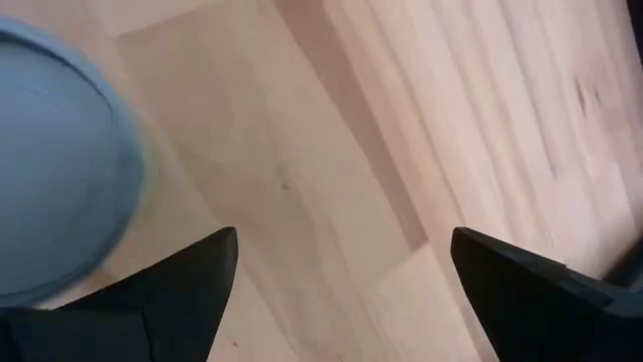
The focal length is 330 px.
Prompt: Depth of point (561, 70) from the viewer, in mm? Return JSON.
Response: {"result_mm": 223}

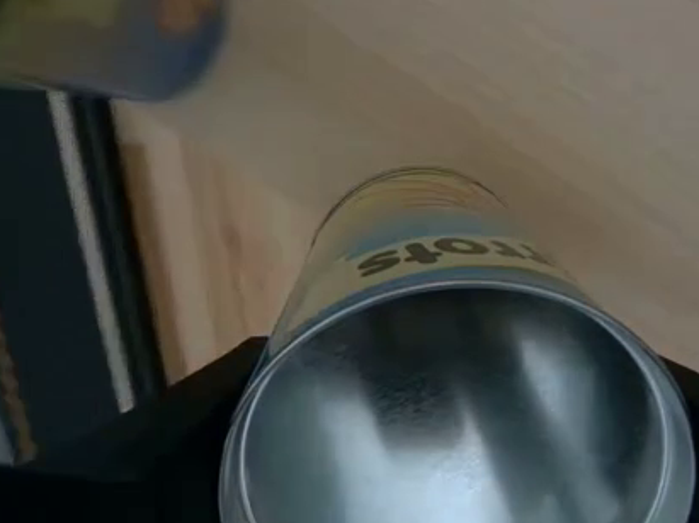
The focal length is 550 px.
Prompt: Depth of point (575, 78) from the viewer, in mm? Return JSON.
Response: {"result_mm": 165}

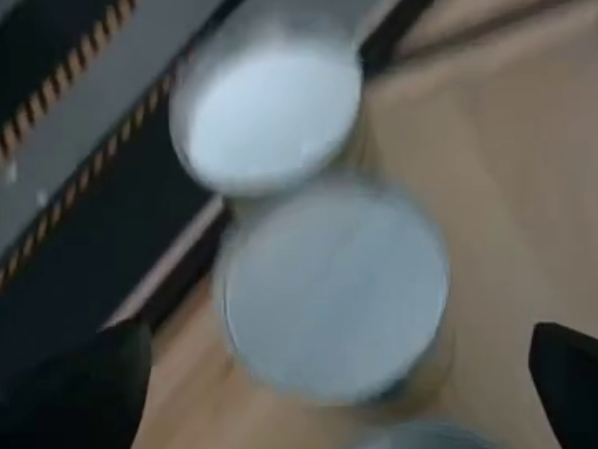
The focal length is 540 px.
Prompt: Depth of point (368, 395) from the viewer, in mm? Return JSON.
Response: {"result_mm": 132}

